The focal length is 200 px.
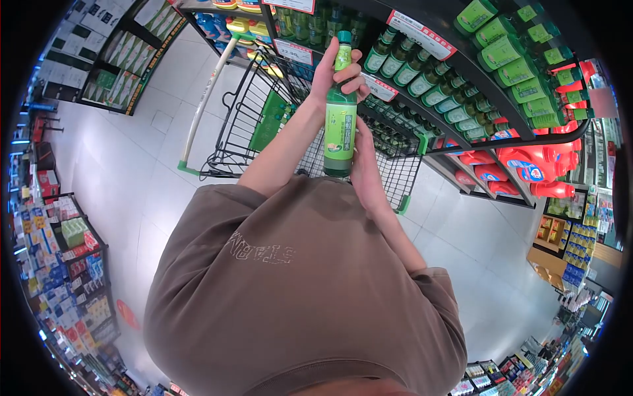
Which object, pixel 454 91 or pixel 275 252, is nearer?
pixel 275 252

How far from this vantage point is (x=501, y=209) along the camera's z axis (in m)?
1.461

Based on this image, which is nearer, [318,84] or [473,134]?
[318,84]

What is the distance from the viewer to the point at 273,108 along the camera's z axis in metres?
0.779

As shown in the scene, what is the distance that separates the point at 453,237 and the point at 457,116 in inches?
55.31

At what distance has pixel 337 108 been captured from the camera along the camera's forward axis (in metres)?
0.287

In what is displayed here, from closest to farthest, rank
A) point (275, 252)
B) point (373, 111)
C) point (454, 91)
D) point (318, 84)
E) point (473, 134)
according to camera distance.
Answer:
point (275, 252)
point (318, 84)
point (454, 91)
point (473, 134)
point (373, 111)

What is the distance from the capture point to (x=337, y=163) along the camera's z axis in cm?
32.9

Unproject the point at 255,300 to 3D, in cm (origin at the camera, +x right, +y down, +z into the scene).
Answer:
(-5.8, 9.6, 16.3)

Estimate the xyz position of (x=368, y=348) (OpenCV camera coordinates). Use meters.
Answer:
(0.049, 0.152, 0.155)

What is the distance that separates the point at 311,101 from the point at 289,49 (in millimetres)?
401

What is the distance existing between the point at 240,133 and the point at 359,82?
1.796 feet

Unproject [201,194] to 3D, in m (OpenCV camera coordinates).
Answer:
(-0.198, -0.002, 0.305)

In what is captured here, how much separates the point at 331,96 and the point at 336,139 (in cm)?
6.9

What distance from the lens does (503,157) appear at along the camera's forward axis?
594mm

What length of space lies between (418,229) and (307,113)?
149.9 cm

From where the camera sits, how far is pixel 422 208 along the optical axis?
4.875 feet

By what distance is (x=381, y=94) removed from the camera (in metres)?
0.588

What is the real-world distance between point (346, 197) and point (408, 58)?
1.333ft

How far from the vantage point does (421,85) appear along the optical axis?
0.463m

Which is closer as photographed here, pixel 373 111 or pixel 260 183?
pixel 260 183

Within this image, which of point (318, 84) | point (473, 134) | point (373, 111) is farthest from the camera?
point (373, 111)

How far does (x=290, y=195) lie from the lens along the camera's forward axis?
0.347 m
